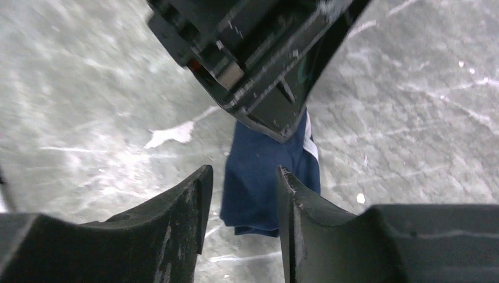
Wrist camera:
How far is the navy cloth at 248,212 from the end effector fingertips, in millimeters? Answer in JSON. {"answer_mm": 25}
